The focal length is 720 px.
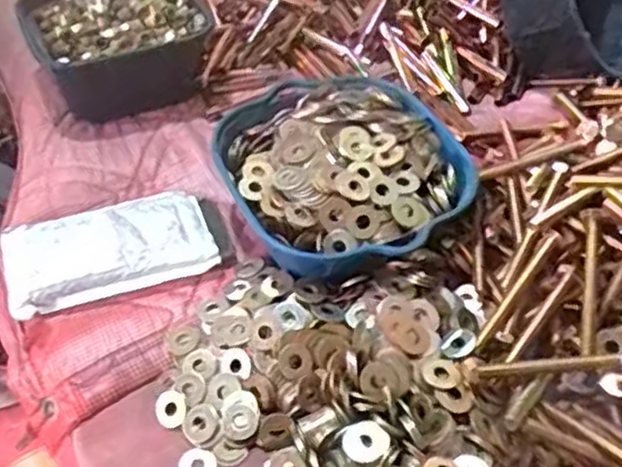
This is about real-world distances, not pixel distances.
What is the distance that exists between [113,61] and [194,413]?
1.113 feet

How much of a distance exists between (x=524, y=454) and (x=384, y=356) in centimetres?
10.6

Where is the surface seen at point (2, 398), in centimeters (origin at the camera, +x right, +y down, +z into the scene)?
(-43.8, 23.4, 99.4)

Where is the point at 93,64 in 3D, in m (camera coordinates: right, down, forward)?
(-0.198, -0.155, 0.645)

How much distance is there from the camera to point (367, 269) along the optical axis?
56.4 cm

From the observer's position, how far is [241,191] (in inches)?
21.62

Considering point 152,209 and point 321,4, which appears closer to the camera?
point 152,209

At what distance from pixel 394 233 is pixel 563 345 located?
0.140m

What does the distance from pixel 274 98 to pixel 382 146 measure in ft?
0.359

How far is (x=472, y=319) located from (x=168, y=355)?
0.225m

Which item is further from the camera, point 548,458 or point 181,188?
point 181,188

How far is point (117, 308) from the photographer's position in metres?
0.547

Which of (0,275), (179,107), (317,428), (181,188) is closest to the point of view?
(317,428)

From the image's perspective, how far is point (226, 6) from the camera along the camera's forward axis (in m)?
0.808

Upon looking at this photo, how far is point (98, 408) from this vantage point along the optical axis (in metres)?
0.500

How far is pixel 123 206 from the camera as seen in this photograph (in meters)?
0.602

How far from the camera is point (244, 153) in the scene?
1.902 feet

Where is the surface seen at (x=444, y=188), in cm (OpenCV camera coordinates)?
(10.2, -3.5, 56.5)

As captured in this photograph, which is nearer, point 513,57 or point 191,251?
point 191,251

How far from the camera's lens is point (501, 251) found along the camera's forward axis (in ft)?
1.878

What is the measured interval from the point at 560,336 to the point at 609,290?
0.150 feet

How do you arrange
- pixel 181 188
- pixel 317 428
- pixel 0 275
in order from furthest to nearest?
pixel 181 188
pixel 0 275
pixel 317 428

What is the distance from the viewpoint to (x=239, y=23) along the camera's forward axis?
2.506ft
